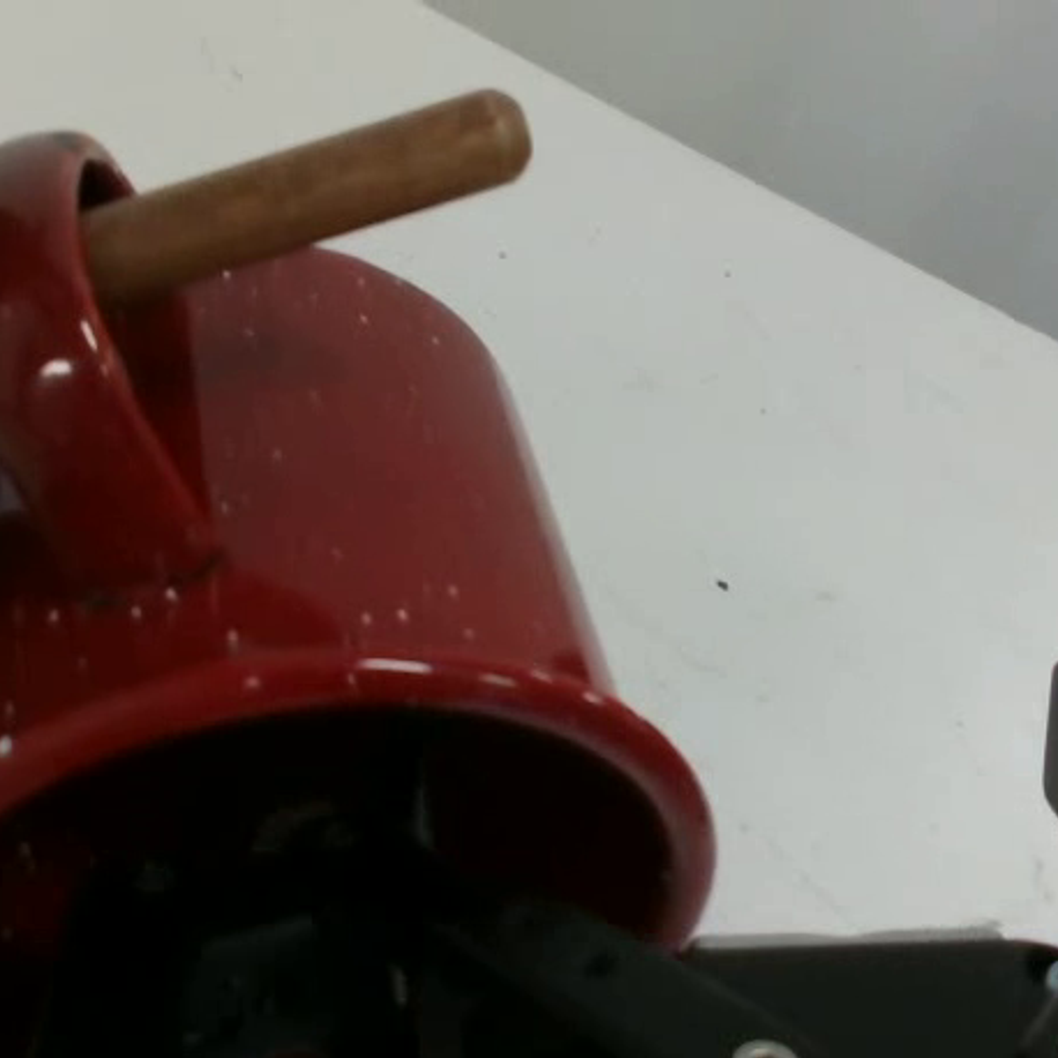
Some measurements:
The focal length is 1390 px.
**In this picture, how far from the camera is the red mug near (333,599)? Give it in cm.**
14

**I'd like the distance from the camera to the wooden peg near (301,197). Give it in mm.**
136

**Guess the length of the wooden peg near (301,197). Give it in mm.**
45

